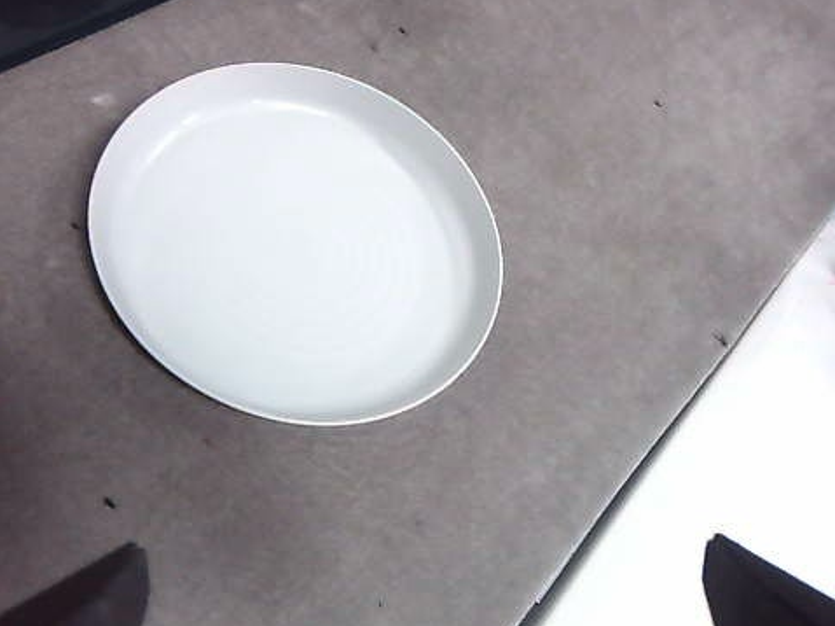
> How wide does the plate measure? Answer in mm. Digits only.
187
